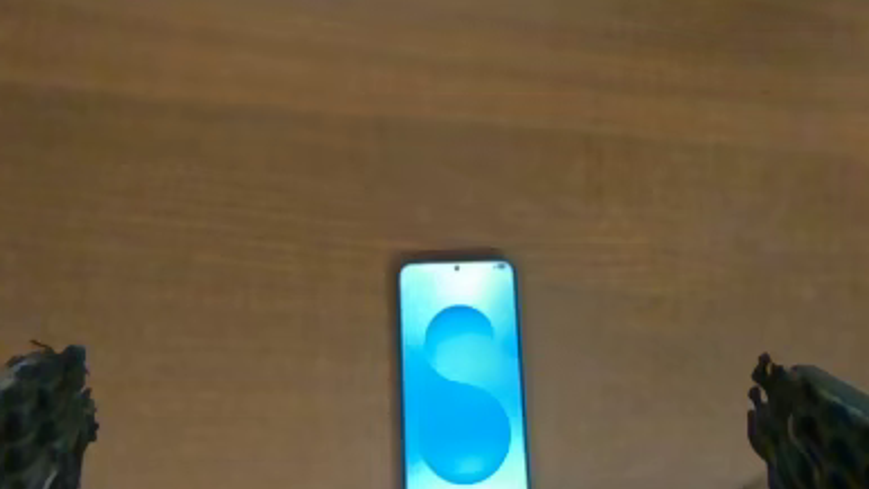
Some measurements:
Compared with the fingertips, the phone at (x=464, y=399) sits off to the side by 16 millimetres right.
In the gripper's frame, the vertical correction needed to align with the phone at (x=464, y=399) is 262 millimetres down.
